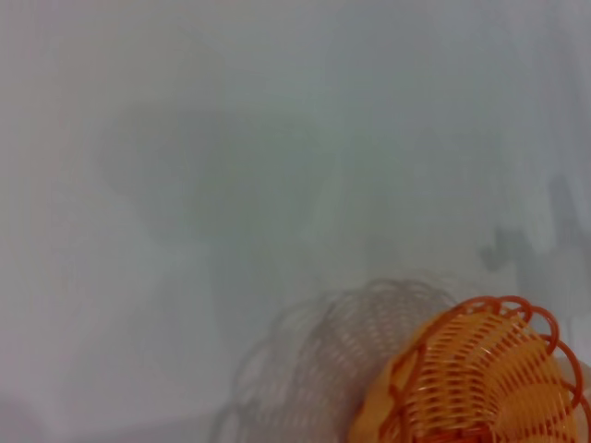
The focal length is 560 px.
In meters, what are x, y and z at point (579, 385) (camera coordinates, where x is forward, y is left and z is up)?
(0.294, -0.150, -0.084)

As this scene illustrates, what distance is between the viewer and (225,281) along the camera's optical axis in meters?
0.216

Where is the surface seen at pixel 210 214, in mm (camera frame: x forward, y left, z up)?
(217, 31, 4)

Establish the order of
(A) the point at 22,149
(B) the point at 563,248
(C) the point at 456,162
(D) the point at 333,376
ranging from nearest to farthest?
(A) the point at 22,149 → (D) the point at 333,376 → (C) the point at 456,162 → (B) the point at 563,248

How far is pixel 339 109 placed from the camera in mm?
286

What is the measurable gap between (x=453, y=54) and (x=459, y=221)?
12.0 centimetres

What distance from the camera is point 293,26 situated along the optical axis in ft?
0.899

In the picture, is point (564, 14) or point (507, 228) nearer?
point (507, 228)

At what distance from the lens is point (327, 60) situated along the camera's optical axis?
287mm

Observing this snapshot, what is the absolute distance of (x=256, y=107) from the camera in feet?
0.807

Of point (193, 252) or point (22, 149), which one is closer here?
point (22, 149)

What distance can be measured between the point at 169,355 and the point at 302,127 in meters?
0.124

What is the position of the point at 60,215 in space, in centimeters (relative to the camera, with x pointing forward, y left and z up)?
(17.8, 7.2, 0.3)

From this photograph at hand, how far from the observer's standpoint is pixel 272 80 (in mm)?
256

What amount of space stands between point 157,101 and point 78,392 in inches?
4.17

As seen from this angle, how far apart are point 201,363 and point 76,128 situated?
92mm

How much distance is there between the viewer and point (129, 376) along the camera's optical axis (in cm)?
18.3

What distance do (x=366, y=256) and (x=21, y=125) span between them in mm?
164

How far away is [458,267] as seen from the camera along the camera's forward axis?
33.3 centimetres

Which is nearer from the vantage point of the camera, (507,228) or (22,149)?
(22,149)

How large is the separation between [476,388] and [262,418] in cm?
12.1

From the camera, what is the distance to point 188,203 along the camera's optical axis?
0.211 m

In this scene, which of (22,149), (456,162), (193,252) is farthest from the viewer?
(456,162)
